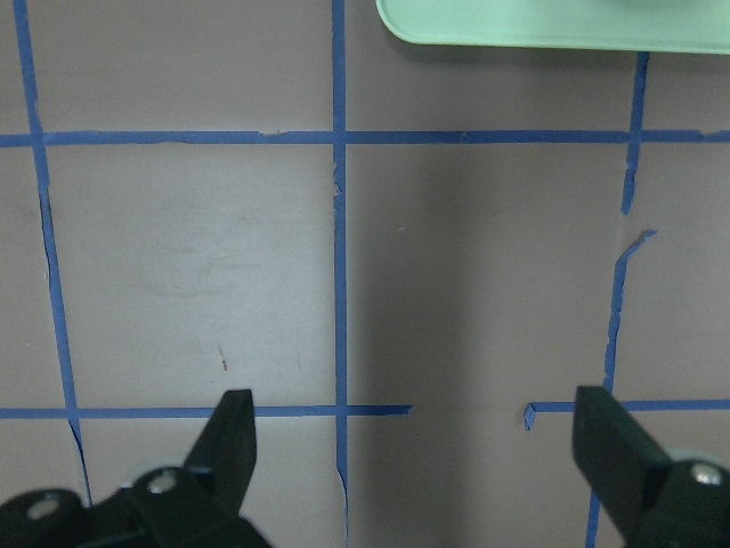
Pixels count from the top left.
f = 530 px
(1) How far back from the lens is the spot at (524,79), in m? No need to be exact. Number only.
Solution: 0.42
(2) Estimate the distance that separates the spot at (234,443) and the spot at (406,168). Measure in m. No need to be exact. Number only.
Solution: 0.33
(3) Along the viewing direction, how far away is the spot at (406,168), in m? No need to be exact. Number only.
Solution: 0.43
